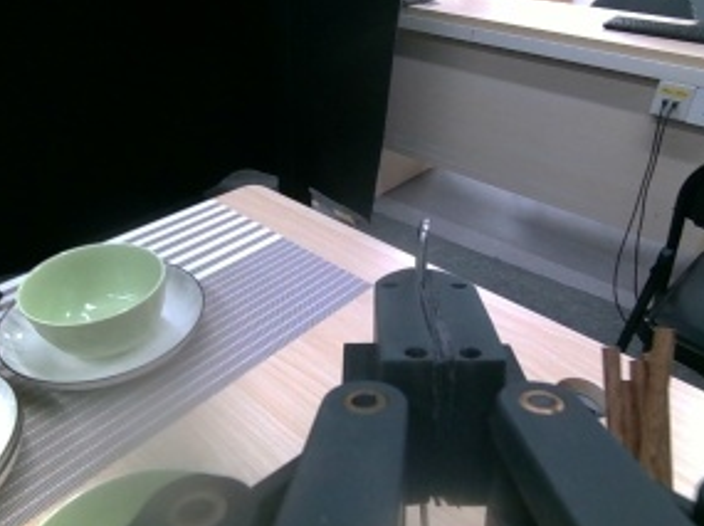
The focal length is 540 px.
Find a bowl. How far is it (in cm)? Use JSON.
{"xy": [90, 295], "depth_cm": 52.3}
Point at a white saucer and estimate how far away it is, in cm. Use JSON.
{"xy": [70, 374], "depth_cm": 46.7}
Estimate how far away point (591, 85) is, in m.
1.43
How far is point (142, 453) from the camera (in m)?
0.42
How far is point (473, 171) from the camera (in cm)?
180.4
